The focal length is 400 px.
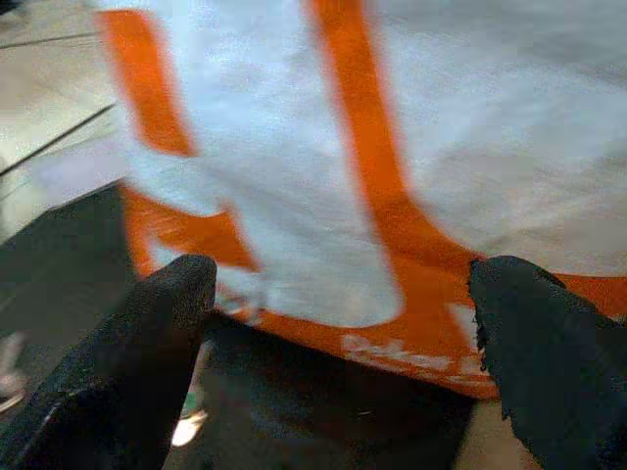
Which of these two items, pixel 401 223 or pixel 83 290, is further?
pixel 83 290

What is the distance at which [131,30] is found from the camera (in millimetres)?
142

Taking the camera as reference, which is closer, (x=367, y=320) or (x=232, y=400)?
(x=367, y=320)

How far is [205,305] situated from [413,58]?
8.3cm

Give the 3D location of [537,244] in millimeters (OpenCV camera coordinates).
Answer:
(75, 5, 130)

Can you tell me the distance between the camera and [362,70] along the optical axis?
0.112 meters

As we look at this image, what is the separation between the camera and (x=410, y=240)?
14.6 cm

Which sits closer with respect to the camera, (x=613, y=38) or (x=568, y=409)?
(x=568, y=409)

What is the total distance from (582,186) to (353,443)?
0.201m

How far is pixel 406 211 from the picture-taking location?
0.137m

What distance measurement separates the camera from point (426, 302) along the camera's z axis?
171 millimetres

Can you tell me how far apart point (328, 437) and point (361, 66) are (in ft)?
0.711

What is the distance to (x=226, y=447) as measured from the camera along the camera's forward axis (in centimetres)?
22.9

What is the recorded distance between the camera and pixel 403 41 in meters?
0.102

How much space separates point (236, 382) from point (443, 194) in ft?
0.619

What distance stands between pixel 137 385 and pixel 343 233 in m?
0.106

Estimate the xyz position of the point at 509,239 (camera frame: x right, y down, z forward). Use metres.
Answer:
(0.066, 0.003, 0.131)

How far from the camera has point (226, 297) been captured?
0.756ft

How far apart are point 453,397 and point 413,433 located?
0.124 ft

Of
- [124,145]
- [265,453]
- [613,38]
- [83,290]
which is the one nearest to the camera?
[613,38]

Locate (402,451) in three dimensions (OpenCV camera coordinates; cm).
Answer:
(5.5, 13.7, 24.1)

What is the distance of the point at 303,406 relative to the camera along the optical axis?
0.248 meters

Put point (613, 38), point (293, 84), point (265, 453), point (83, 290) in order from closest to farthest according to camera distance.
point (613, 38) → point (293, 84) → point (265, 453) → point (83, 290)
